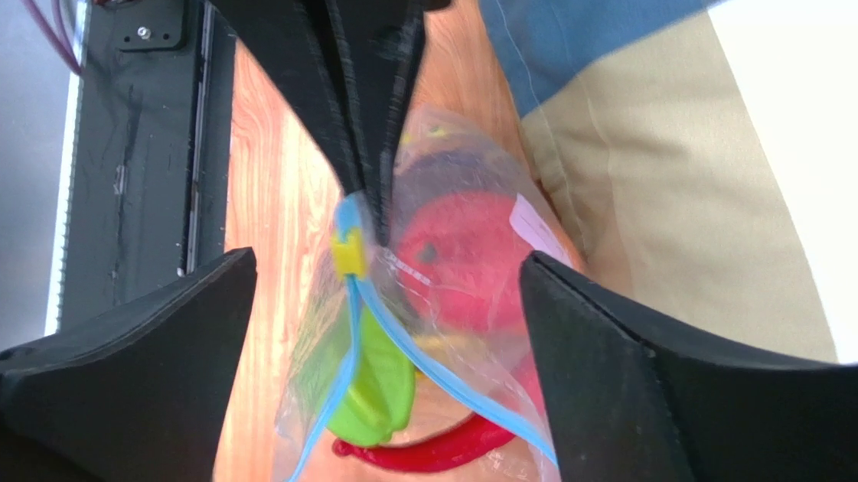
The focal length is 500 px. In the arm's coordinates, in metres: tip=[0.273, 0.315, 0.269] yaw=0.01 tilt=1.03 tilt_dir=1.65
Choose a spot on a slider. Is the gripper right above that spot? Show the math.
Slider: at (349, 252)
Spot straight below the gripper: (425, 270)
Offset right in the picture ≈ -0.013 m
Offset up in the picture ≈ 0.003 m
Picture right, in the arm's axes = (cos(yaw), sin(yaw)) = (cos(0.01), sin(0.01)) = (1.000, 0.010)
Picture up, in the arm's axes = (-sin(yaw), cos(yaw)) = (-0.010, 1.000)
Move = offset right * picture right + offset up * picture up = -0.013 * (1.000, 0.010) + 0.003 * (-0.010, 1.000) = (-0.013, 0.003) m
Goal = tip + move = (0.273, 0.315) + (-0.013, 0.003) = (0.260, 0.318) m
Distance to move = sqrt((-0.013)^2 + 0.003^2) = 0.013 m
Lined up (within 0.02 m)? 0.013 < 0.02, so yes
